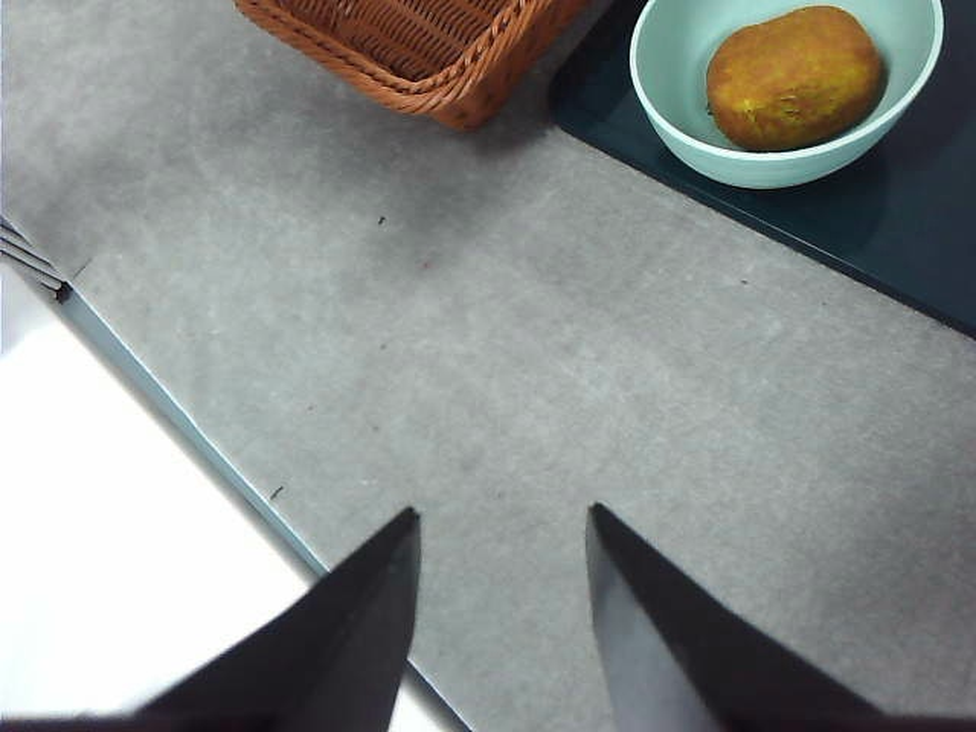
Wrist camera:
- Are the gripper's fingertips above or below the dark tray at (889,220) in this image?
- Below.
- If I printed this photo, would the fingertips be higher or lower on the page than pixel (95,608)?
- Higher.
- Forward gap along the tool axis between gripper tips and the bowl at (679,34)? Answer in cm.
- Around 25.5 cm.
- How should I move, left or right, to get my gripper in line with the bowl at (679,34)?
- Right.
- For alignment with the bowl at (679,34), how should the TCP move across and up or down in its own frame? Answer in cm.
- 8.4 cm right, 9.9 cm up.
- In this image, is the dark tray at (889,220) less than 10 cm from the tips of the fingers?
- No.
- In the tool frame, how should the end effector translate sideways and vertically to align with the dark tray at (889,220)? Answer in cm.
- 17.0 cm right, 2.1 cm up.
